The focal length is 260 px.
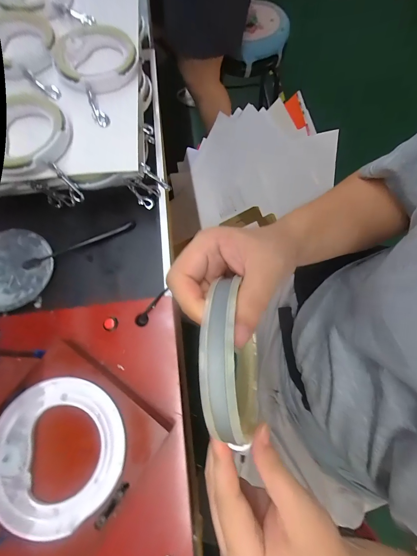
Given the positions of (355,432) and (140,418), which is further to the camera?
(355,432)

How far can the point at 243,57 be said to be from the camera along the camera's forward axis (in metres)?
0.93

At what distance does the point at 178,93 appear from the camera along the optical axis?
1.40 meters

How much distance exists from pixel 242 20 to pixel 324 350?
1.05 meters

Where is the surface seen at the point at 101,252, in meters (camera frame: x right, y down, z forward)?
(-0.167, -0.039, 0.399)

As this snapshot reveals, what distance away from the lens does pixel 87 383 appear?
275mm

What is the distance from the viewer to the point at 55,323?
326 mm

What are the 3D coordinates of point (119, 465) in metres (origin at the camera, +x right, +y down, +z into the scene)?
(-0.087, 0.184, 0.252)

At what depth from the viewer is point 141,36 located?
45.2 centimetres

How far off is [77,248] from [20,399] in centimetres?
21.6

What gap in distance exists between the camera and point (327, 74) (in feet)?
3.16

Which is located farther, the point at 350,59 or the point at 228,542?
the point at 350,59

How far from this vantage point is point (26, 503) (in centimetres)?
24.2

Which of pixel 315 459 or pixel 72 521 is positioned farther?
pixel 315 459

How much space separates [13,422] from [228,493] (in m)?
0.23

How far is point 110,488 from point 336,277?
36.9 centimetres

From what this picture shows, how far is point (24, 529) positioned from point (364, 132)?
1753mm

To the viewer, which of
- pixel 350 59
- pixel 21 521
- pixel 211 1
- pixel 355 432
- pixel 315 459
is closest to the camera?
pixel 21 521

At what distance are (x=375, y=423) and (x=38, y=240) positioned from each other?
1.713ft

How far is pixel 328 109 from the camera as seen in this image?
3.737 feet

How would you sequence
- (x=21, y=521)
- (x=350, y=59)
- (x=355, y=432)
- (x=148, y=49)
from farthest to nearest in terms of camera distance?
1. (x=350, y=59)
2. (x=148, y=49)
3. (x=355, y=432)
4. (x=21, y=521)

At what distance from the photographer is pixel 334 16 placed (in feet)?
2.36

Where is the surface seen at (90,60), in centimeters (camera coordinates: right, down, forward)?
(-19.0, -35.1, 41.3)
